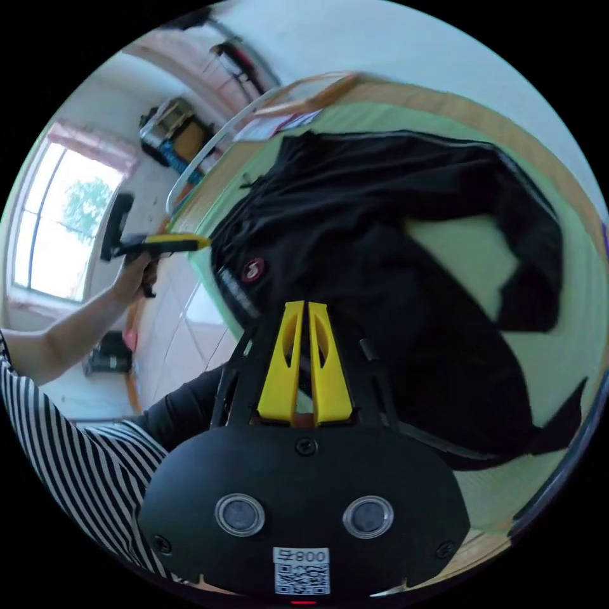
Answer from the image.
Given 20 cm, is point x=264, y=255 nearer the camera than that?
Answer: nope
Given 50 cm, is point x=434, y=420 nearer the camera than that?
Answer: yep
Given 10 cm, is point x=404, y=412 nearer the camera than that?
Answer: nope
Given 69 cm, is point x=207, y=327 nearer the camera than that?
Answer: nope
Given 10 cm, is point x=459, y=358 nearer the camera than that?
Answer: nope
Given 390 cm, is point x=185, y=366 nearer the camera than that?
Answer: yep
